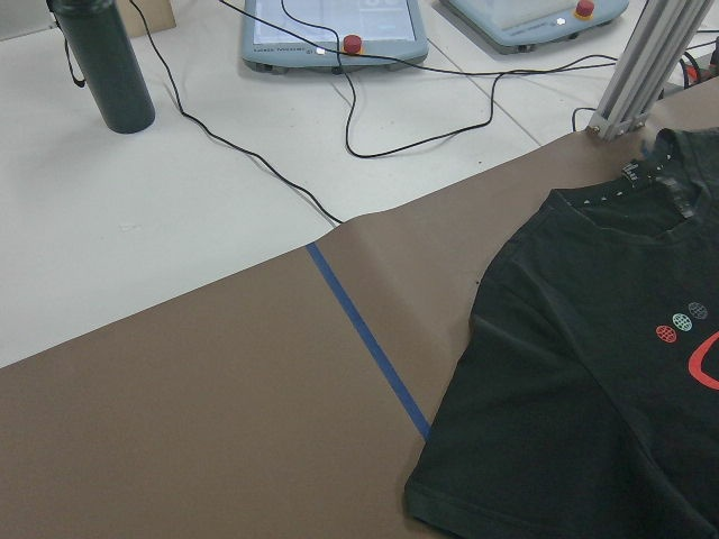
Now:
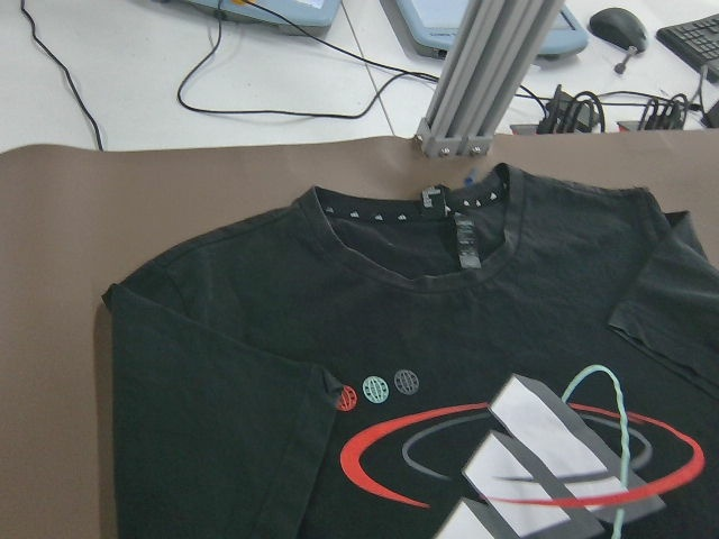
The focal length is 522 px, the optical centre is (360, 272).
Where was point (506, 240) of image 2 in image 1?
[702, 188]
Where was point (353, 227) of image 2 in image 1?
[592, 211]
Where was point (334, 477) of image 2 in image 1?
[694, 387]
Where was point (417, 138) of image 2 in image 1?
[591, 128]
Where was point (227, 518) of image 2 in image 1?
[649, 431]
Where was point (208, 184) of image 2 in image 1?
[474, 212]
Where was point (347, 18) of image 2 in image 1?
[430, 41]
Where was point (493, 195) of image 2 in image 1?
[669, 156]
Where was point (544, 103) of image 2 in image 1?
hidden
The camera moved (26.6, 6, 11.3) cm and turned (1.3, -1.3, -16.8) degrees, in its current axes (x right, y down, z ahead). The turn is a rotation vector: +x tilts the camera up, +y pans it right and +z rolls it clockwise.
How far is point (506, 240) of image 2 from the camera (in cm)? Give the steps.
Same point in image 1: (702, 188)
Lens distortion: small
Corrected for the turn = (702, 188) rotated by (-1.3, 1.3, 16.8) degrees = (727, 304)
Shift in x = 727 - 506 = 221 px
Pixels from centre = 727 - 360 = 367 px
Depth = (focal length * move right - pixels from centre * move ahead) / shift = (522 * 26.6 - 367 * 11.3) / 221 = (13885.2 - 4147.1) / 221 = 9738.1 / 221 = 44.1 cm
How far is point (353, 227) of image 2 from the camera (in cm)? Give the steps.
Same point in image 1: (592, 211)
Lens distortion: small
Corrected for the turn = (592, 211) rotated by (-1.3, 1.3, 16.8) degrees = (612, 294)
Shift in x = 612 - 353 = 259 px
Pixels from centre = 612 - 360 = 252 px
Depth = (focal length * move right - pixels from centre * move ahead) / shift = (522 * 26.6 - 252 * 11.3) / 259 = (13885.2 - 2847.6) / 259 = 11037.6 / 259 = 42.6 cm
